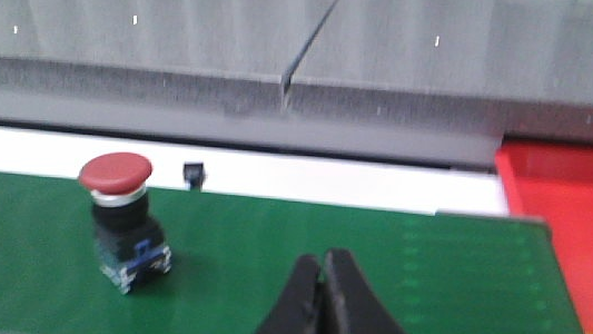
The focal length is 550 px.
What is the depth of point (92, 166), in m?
0.303
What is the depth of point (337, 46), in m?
0.632
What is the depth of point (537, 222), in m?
0.385
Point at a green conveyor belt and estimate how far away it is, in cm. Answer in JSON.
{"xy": [473, 286], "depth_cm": 33.0}
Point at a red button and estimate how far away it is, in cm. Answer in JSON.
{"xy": [117, 174], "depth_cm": 29.7}
